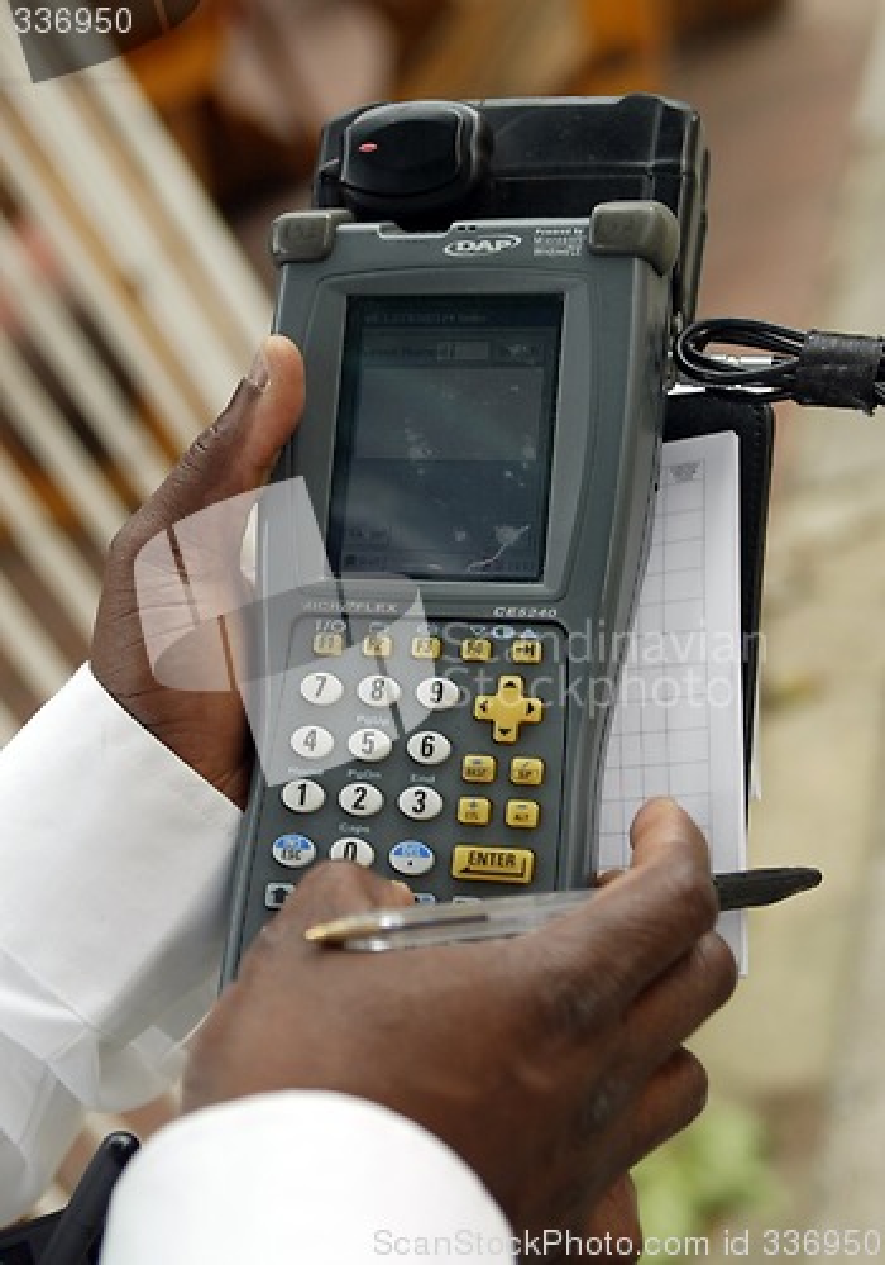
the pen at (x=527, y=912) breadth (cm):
0.7
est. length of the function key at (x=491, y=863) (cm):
2.0
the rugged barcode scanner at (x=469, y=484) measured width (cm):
9.8
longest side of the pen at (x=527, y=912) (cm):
12.2
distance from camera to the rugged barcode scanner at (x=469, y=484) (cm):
74.5
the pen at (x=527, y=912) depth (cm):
65.4
